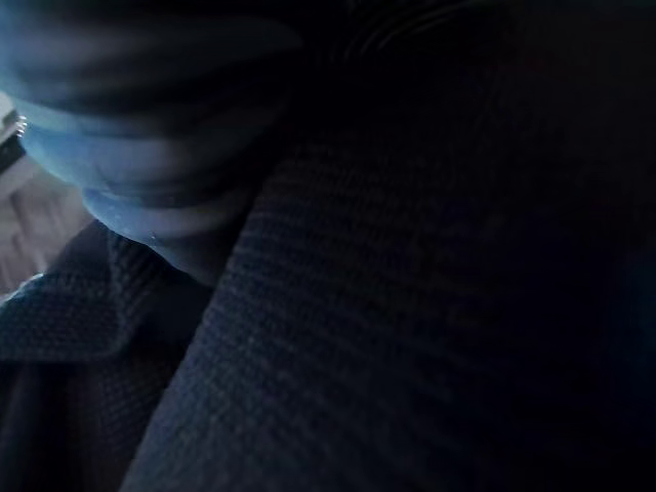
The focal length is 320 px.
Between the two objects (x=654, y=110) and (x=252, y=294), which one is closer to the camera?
(x=654, y=110)

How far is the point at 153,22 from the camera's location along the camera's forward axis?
0.150 ft

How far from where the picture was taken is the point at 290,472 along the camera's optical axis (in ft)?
0.14

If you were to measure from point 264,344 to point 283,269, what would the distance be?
0.046 feet

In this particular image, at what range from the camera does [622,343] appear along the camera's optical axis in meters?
0.04

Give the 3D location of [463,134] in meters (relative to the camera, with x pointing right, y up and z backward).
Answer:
(0.024, 0.021, -0.053)

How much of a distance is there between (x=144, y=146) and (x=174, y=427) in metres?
0.05

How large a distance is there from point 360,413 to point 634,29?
0.07 metres

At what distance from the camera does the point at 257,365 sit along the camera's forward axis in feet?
0.18

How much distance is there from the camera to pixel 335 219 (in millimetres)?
58

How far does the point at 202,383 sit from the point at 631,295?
67 millimetres

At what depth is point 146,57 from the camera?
0.05 meters

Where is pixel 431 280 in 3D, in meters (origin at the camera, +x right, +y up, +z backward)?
(0.017, -0.003, -0.047)

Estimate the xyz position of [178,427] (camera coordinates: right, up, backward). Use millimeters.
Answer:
(-26, -32, -62)

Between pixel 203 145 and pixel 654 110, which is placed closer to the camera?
pixel 654 110

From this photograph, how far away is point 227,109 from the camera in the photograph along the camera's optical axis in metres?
0.06

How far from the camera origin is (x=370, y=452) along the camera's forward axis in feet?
0.13

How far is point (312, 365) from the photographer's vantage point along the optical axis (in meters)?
0.05
